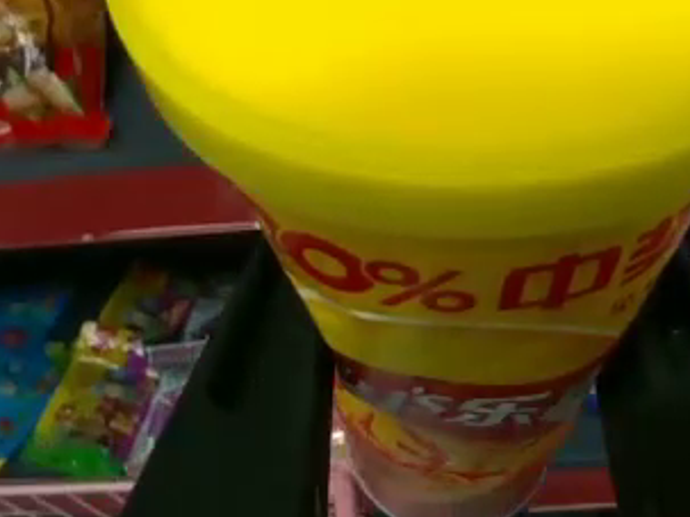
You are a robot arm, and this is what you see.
Prompt: How far back from the lens is the spot at pixel (3, 417), in centimeters? Answer in a sentence.
Response: The range from the camera to the spot at pixel (3, 417) is 82.2cm.

Prompt: Looking at this photo, would you say the spot at pixel (185, 349) is nearer to the camera than the spot at pixel (119, 133)?
Response: no

Prompt: I want to know how far the spot at pixel (28, 30) is from the camera. Use centimeters. Answer in a sentence.
Response: From the viewpoint of this photo, the spot at pixel (28, 30) is 43.8cm away.

Prompt: Give me the depth of the spot at pixel (190, 265). Use centimeters. Answer in a sentence.
Response: Along the camera's viewing axis, the spot at pixel (190, 265) is 90.7cm out.

Prompt: For the spot at pixel (96, 401) and the spot at pixel (89, 10), whose distance to the camera is larger? Answer in a sentence.
Response: Ranking the spot at pixel (96, 401) and the spot at pixel (89, 10) by depth, the farther comes out as the spot at pixel (96, 401).

